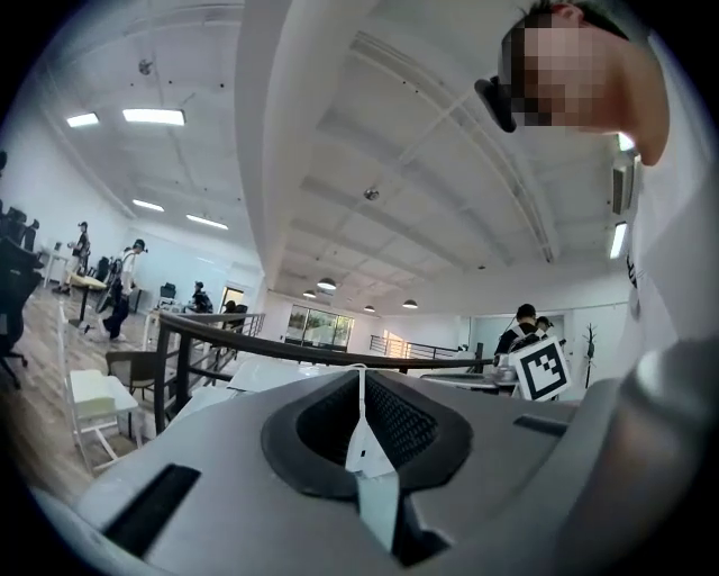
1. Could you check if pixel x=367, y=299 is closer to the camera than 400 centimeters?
No
